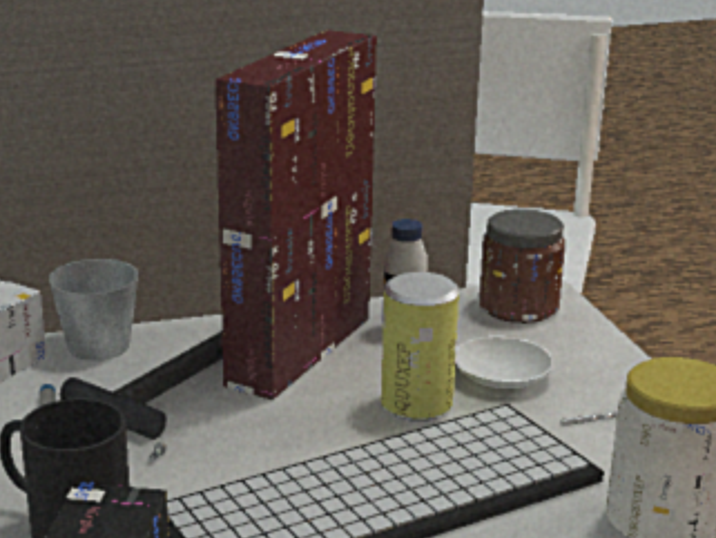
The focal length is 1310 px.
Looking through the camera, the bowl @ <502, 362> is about 1.30 metres away.
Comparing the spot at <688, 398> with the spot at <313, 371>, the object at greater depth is the spot at <313, 371>.
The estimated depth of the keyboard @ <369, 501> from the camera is 1.05 metres.
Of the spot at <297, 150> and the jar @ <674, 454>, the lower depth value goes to the jar @ <674, 454>.
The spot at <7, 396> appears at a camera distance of 1.22 metres.
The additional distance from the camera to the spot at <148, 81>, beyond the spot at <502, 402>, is 0.36 metres.
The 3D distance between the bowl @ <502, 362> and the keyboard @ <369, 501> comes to 0.30 metres.
